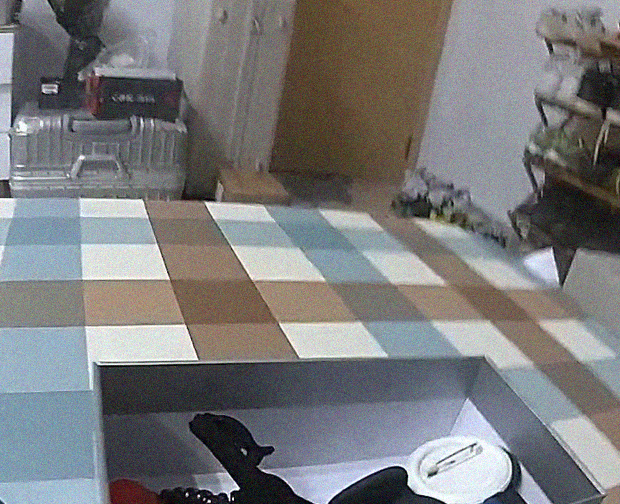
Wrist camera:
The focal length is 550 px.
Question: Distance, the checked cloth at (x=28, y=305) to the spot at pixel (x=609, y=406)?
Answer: Somewhere around 42 cm.

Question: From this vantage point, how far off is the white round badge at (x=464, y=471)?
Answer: 19 cm.

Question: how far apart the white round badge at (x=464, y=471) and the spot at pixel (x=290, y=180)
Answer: Roughly 215 cm.

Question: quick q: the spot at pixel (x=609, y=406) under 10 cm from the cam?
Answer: Nope

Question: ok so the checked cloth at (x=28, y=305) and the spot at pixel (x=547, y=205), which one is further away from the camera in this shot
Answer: Farther: the spot at pixel (x=547, y=205)

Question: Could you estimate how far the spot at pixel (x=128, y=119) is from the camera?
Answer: The camera is 135 cm from the spot at pixel (x=128, y=119).

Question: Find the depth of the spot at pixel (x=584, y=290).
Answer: Looks like 53 cm.

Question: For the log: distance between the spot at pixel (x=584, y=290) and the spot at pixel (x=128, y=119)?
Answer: It comes to 117 cm.

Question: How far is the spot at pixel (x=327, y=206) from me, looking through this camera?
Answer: Approximately 205 cm.

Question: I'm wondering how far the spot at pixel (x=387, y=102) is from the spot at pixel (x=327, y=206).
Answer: Around 69 cm.

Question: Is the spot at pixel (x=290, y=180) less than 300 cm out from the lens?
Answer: Yep

